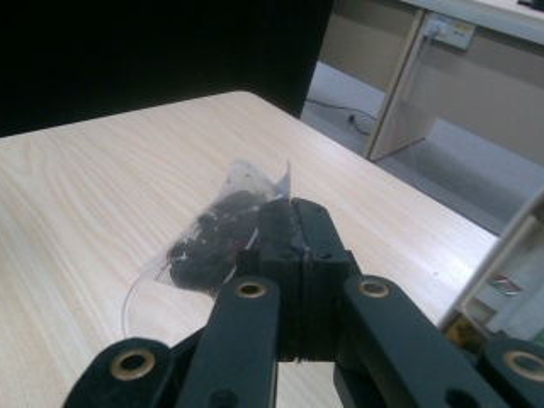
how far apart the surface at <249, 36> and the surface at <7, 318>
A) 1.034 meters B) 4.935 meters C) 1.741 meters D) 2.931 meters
A)
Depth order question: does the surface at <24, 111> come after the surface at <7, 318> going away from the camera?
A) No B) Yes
B)
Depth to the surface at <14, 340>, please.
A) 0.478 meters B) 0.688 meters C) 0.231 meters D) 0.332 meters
C)
